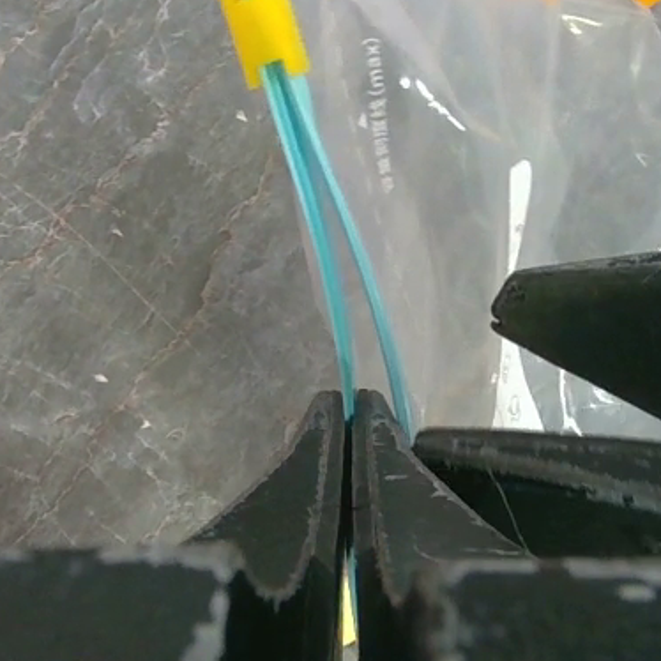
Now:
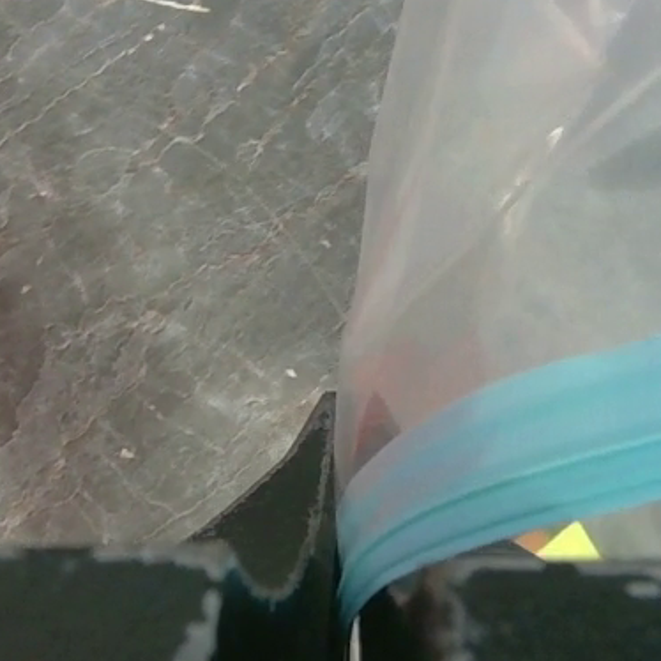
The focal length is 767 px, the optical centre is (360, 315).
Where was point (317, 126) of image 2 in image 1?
[85, 107]
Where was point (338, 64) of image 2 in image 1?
[98, 37]
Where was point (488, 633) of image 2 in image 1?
on the gripper
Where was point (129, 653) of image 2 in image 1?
on the gripper
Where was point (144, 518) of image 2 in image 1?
out of view
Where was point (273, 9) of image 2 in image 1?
out of view
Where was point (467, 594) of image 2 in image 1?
on the gripper
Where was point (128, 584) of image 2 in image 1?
on the gripper
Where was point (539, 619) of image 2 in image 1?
on the gripper
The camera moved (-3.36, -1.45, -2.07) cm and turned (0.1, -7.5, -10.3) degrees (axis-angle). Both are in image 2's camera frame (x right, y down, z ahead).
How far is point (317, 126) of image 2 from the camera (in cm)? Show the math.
Match in image 1: (85, 107)
Lens distortion: small
Without the rotation = (85, 107) rotated by (-0.1, 7.5, 10.3) degrees = (233, 80)
Shift in x = 233 - 317 = -84 px
Pixels from centre = 233 - 360 = -127 px
Depth = (focal length * move right - pixels from centre * move ahead) / shift = (767 * (-3.36) - (-127) * (-2.07)) / (-84) = (-2577.12 - 262.89) / (-84) = -2840.01 / (-84) = 33.8 cm
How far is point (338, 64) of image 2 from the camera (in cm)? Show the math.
Match in image 1: (98, 37)
Lens distortion: small
Without the rotation = (98, 37) rotated by (-0.1, 7.5, 10.3) degrees = (257, 15)
Shift in x = 257 - 338 = -81 px
Pixels from centre = 257 - 360 = -103 px
Depth = (focal length * move right - pixels from centre * move ahead) / shift = (767 * (-3.36) - (-103) * (-2.07)) / (-81) = (-2577.12 - 213.21) / (-81) = -2790.33 / (-81) = 34.4 cm
